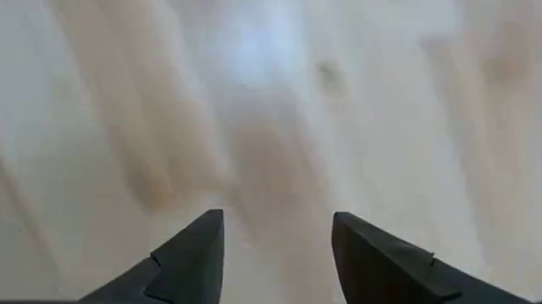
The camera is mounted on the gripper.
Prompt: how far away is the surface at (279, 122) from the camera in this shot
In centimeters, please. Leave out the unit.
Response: 16.8

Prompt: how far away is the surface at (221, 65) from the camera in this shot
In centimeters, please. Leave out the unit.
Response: 16.0

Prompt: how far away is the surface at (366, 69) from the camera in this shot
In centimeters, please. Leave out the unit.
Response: 17.6

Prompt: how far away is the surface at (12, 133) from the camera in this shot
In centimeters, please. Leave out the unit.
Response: 14.2

